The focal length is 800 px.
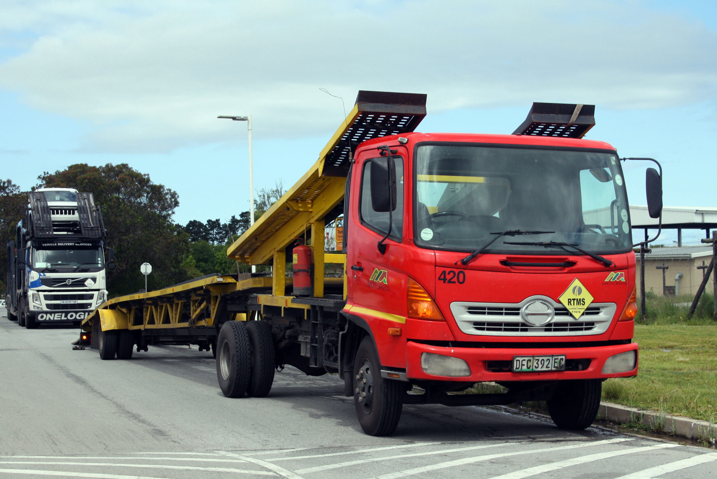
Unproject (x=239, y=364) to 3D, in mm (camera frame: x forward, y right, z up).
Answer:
(10203, -1506, -1586)

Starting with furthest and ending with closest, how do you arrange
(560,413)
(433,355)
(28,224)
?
(28,224), (560,413), (433,355)

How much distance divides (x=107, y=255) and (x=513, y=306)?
25.5 metres

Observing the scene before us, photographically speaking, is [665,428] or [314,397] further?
[314,397]

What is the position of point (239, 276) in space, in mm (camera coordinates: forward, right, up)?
(11648, -1724, -536)

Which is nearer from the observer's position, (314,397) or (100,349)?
(314,397)

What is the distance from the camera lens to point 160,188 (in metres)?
56.8

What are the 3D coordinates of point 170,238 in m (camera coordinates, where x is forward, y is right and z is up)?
(53.34, -12.49, 0.04)

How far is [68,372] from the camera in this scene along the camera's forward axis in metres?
13.8

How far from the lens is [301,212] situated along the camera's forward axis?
9688 mm

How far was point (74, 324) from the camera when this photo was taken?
1287 inches

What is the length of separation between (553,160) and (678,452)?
2.67 meters

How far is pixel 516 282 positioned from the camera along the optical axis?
6566 mm

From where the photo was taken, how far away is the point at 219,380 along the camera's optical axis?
1075 cm

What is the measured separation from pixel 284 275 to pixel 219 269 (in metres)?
57.4

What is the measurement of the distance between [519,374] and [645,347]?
8293mm

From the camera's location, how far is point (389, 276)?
7012 mm

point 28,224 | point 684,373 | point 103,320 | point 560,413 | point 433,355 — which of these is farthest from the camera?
point 28,224

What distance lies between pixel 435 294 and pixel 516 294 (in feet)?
2.16

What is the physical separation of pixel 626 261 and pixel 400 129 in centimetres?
258

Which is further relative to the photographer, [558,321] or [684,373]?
[684,373]

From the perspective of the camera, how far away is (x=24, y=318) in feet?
101

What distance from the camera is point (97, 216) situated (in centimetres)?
2967
